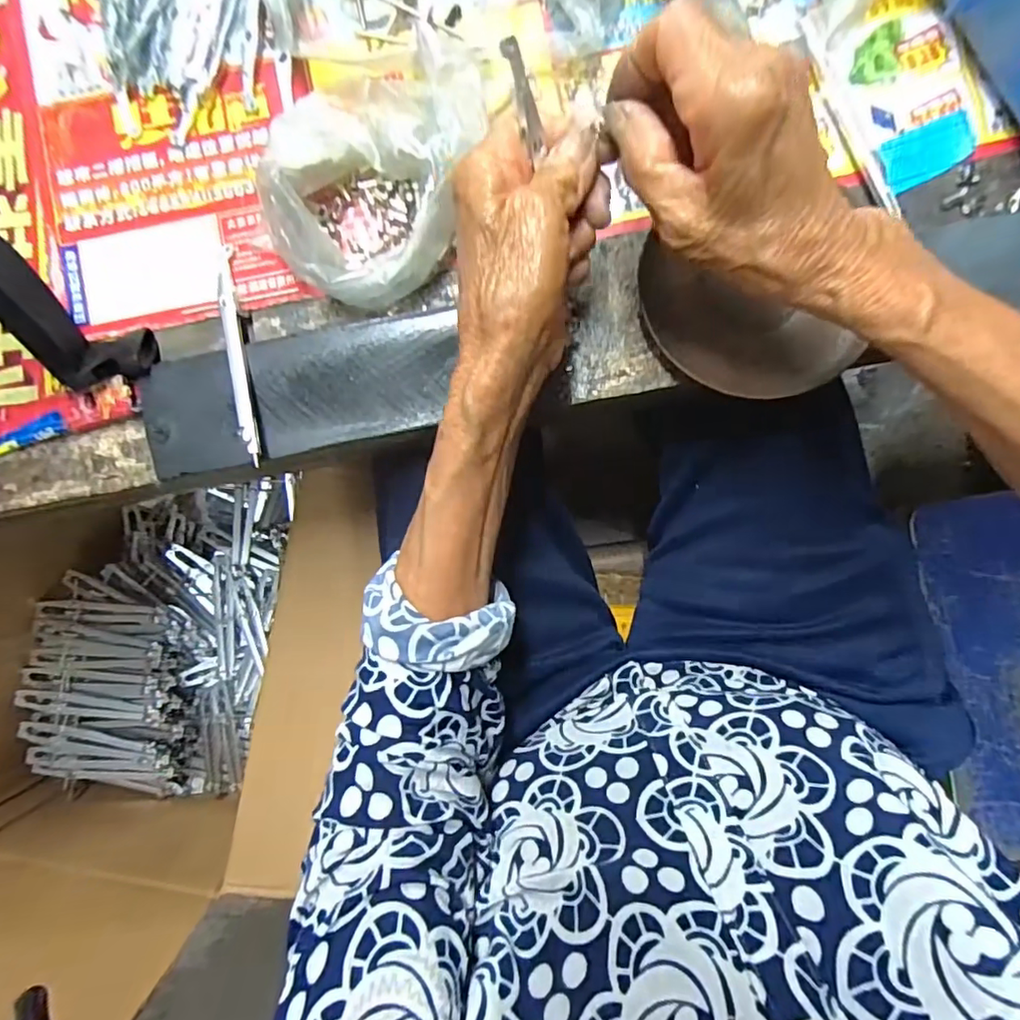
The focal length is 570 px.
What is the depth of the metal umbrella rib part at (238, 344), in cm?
28.7
